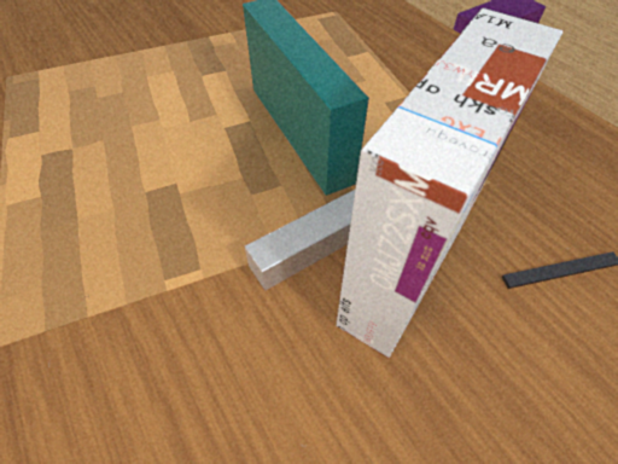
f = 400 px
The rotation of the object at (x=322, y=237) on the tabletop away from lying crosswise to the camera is 33°.
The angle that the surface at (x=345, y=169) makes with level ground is 90°.
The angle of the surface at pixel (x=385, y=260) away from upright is 0°.
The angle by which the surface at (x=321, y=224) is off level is 0°.
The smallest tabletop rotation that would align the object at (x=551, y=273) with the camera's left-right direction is 13°.
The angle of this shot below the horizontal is 54°.
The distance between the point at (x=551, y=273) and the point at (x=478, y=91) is 20.2 centimeters.
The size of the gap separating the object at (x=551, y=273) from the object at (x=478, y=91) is 4.4 centimeters.
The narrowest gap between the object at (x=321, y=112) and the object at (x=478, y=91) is 5.6 centimeters.
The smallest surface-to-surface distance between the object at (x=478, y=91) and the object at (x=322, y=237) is 1.6 centimeters.
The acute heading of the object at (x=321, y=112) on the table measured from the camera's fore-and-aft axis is 27°.
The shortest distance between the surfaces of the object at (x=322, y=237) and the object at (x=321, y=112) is 2.4 centimeters.
